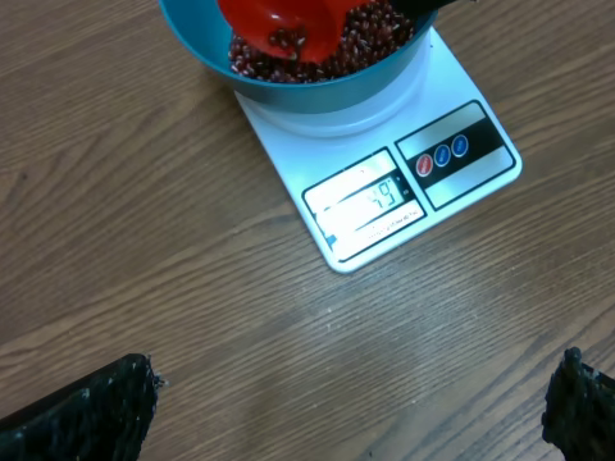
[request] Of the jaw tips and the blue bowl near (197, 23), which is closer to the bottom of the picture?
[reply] the jaw tips
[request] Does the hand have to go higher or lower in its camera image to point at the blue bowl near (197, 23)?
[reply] up
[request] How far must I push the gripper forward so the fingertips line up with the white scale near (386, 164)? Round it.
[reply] 20 centimetres
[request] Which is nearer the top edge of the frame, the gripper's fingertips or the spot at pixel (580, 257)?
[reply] the spot at pixel (580, 257)
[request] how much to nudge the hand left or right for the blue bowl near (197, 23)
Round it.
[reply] 10 centimetres left
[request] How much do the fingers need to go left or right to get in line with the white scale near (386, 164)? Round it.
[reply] 2 centimetres right
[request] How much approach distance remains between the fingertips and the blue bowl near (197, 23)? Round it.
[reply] 21 centimetres
